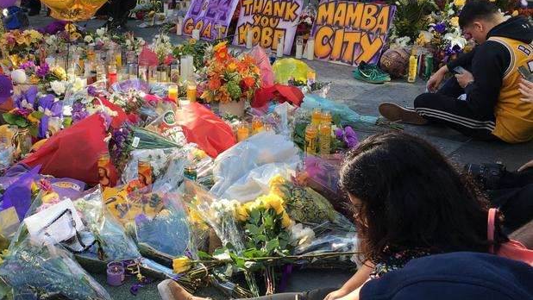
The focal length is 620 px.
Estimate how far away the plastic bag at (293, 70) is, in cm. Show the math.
Edge pixels: (273, 74), (314, 71)
True size: about 40.4 cm
Apparent size = sqrt((314 - 273)^2 + (74 - 71)^2) = 41 px
Distance from the camera = focal length * true size / apparent size = 620 * 40.4 / 41 = 610.9 cm
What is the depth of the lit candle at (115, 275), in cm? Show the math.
Edge pixels: (116, 261), (116, 286)
True size: about 12.0 cm
Apparent size = 286 - 261 = 25 px
Distance from the camera = focal length * true size / apparent size = 620 * 12.0 / 25 = 297.6 cm
